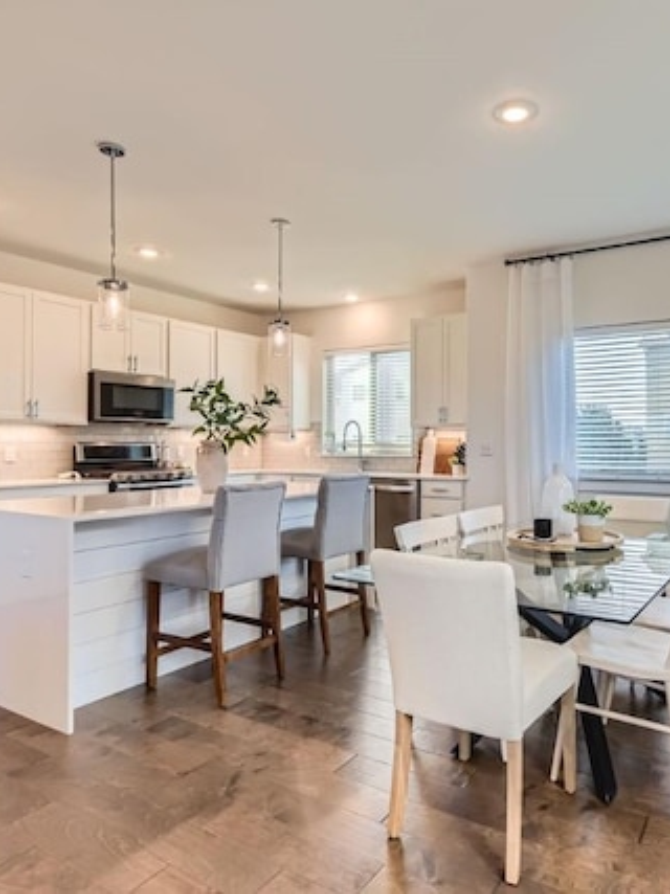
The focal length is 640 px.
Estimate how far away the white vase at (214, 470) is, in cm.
350.6
